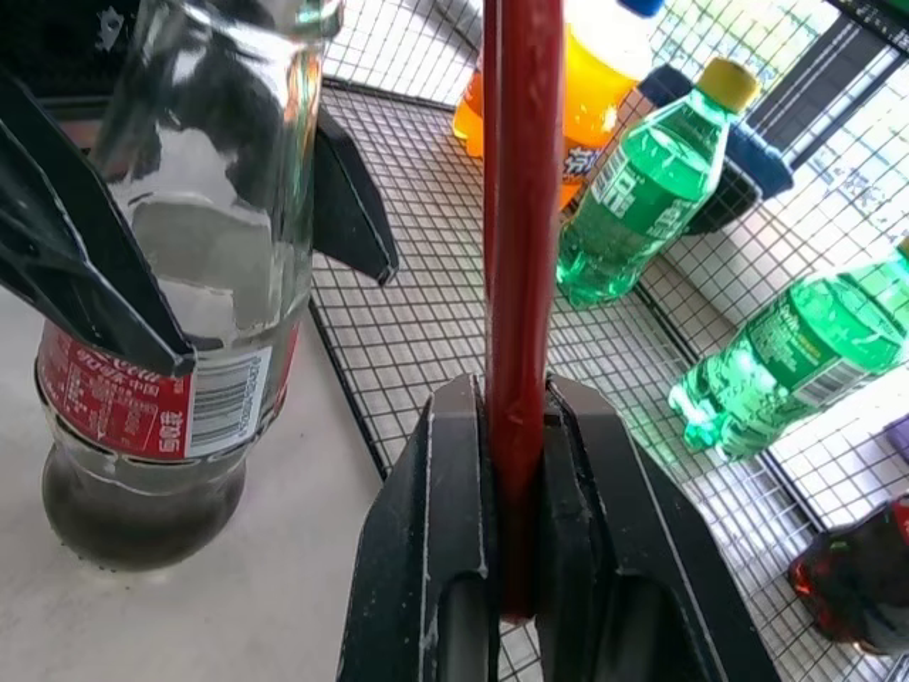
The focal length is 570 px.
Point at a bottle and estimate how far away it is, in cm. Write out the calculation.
Position in the image: (663, 166)
Opposite edges: (613, 151), (693, 214)
Span in pixels = sqrt((693 - 613)^2 + (214 - 151)^2) = 102 px
Physical span ≈ 5.3 cm
Depth = focal length * physical span / span in pixels = 570 * 5.3 / 102 = 29.6 cm
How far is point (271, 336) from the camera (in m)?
0.122
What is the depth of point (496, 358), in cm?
6.4
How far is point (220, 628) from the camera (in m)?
0.169
